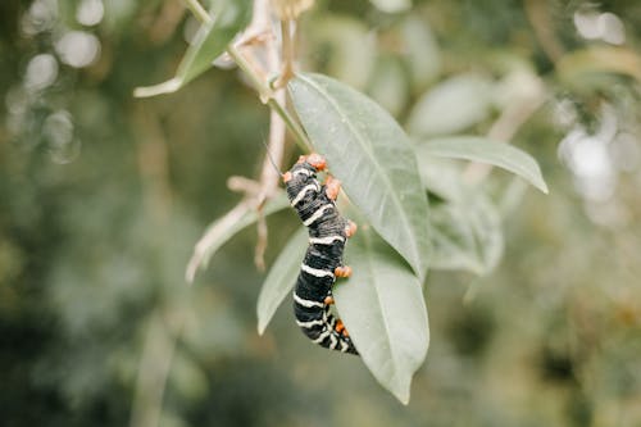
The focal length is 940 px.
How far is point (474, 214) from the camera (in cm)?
48.1
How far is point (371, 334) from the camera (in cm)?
34.7
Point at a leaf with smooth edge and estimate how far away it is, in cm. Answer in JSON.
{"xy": [368, 162], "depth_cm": 36.2}
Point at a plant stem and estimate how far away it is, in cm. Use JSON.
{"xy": [291, 125], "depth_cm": 36.6}
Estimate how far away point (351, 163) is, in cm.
35.8
